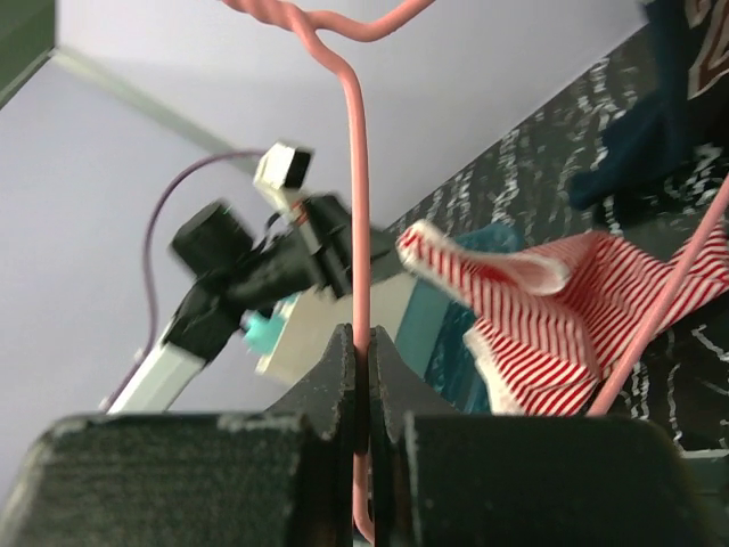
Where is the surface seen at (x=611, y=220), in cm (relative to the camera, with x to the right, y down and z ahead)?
(33.6, -8.1, 61.5)

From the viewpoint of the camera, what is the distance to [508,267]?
0.426 meters

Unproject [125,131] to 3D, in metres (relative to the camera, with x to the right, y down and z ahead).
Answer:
(-0.590, -0.356, 1.071)

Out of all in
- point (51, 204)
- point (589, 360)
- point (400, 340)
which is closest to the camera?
point (589, 360)

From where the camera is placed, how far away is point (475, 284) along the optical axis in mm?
410

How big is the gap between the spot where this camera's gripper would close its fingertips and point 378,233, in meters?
0.266

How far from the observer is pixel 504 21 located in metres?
0.797

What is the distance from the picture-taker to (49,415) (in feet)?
2.689

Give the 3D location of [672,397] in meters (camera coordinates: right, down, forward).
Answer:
(0.305, 0.119, 0.443)

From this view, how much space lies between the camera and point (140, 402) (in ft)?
1.666

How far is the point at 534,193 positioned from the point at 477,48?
30.4 cm

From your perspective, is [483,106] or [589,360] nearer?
[589,360]

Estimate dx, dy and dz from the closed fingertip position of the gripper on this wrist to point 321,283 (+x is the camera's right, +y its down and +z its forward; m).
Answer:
(-0.041, -0.015, 0.260)

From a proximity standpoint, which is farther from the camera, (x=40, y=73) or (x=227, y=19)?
(x=40, y=73)

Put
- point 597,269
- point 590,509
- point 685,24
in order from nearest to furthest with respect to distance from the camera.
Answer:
1. point 590,509
2. point 685,24
3. point 597,269

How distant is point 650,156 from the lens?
0.535m

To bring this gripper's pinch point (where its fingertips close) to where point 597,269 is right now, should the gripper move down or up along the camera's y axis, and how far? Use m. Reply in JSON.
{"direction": "up", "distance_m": 0.030}

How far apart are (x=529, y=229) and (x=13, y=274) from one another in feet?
3.215

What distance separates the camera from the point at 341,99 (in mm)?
1002

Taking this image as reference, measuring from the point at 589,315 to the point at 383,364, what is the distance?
0.481 metres

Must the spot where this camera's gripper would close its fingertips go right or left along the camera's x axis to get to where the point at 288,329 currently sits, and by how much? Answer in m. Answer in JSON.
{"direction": "left", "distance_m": 0.129}

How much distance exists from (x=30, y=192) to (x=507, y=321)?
997 mm

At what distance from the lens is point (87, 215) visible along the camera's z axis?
96.5cm

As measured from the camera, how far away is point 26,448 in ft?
2.584

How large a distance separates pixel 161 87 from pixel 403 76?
60.1 centimetres

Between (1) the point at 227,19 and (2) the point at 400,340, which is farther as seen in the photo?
(1) the point at 227,19

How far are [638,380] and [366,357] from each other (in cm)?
47.7
